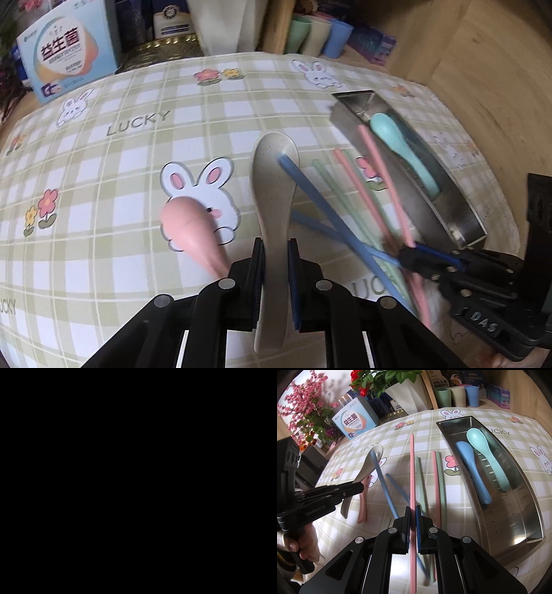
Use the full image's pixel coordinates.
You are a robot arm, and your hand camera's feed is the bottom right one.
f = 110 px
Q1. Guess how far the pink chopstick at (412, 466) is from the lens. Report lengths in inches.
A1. 5.9 in

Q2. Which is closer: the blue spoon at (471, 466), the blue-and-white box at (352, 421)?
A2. the blue spoon

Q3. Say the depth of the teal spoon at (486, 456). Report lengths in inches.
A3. 5.8 in

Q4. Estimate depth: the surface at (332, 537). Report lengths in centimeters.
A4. 19.4 cm

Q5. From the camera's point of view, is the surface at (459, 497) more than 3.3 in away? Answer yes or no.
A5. yes

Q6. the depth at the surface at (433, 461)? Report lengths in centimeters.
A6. 19.9 cm

